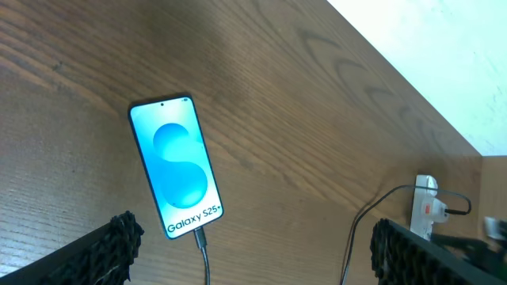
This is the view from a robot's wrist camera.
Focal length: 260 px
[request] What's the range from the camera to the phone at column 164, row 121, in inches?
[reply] 11.6 in, roughly.
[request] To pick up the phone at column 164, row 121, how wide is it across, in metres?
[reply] It's about 0.073 m across.
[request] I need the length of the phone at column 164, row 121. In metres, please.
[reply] I'd say 0.158 m.
